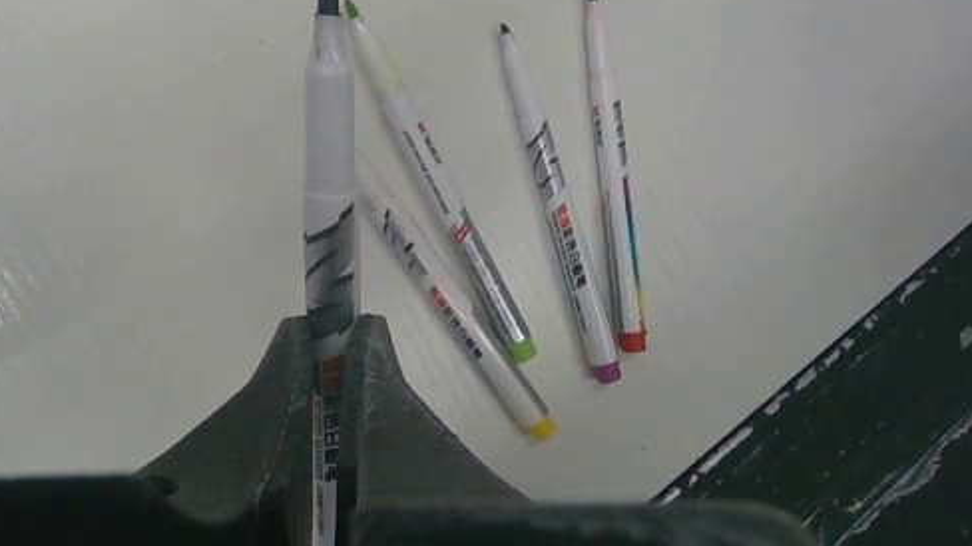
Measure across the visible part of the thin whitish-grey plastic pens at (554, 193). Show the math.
Actual span: about 13.2 cm
Edge pixels: (505, 25), (609, 383)
Span in the image = sqrt((609 - 505)^2 + (383 - 25)^2) = 373 px
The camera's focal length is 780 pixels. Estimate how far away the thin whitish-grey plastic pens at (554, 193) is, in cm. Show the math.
Distance from the camera = focal length * actual span / span in the image = 780 * 13.2 / 373 = 27.6 cm
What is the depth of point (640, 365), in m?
0.286
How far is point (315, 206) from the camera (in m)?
0.128
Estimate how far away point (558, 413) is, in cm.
27.5
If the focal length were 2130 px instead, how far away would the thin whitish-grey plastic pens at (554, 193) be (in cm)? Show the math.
Distance from the camera = focal length * actual span / span in the image = 2130 * 13.2 / 373 = 75.4 cm
